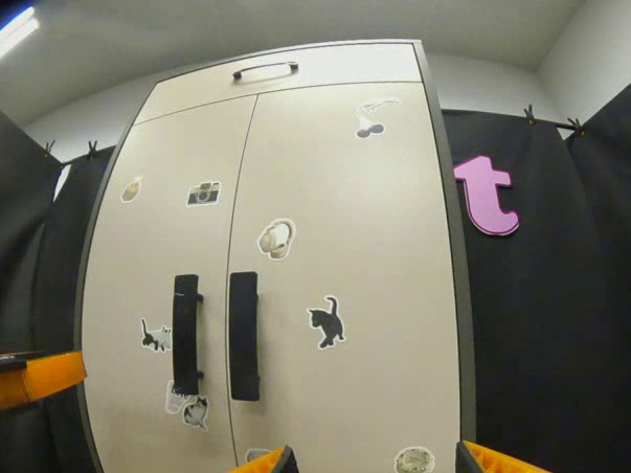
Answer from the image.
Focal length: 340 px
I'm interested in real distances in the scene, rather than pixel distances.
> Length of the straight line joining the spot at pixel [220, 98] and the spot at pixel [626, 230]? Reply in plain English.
Just about 99 cm.
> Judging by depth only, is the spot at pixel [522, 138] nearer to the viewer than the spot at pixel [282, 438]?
nope
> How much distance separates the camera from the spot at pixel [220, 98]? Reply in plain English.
Roughly 51 cm.
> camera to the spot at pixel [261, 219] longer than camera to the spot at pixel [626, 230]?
nope
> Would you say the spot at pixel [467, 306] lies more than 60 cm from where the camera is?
nope
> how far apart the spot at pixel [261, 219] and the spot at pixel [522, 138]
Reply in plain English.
Roughly 94 cm.
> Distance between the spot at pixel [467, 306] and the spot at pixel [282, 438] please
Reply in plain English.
~26 cm
